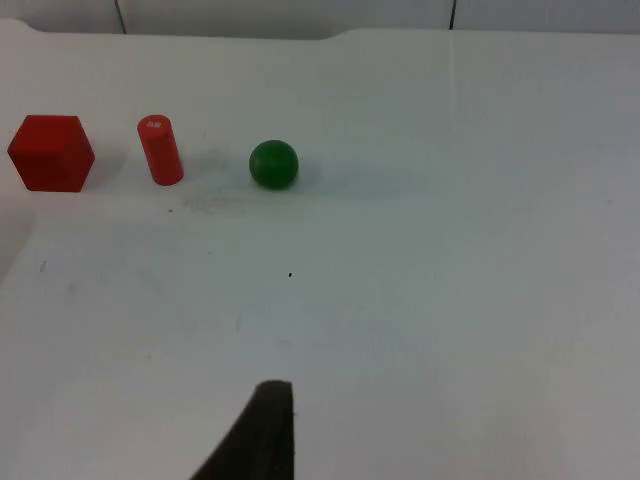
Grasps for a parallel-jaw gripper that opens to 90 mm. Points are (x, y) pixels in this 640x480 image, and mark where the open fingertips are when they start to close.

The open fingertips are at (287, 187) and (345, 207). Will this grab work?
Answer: No

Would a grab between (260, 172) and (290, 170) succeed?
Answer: No

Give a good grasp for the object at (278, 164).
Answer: [[243, 171], [307, 171]]

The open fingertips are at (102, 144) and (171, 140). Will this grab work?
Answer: No

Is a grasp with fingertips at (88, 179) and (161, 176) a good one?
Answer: No

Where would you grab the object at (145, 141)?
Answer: [[133, 158], [189, 146]]

